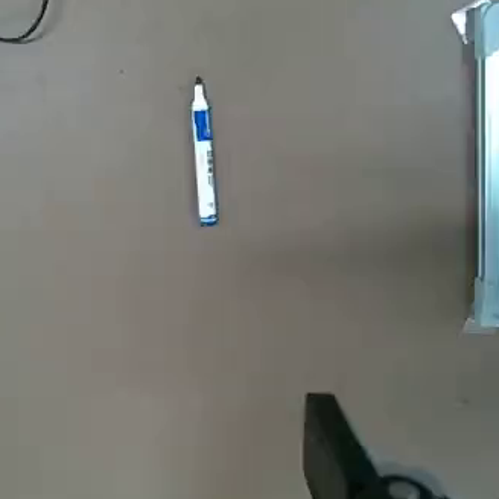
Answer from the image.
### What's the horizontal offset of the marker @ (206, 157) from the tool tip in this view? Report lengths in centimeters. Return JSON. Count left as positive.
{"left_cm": -3.8}

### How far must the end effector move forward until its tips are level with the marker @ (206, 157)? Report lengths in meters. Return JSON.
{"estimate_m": 0.399}

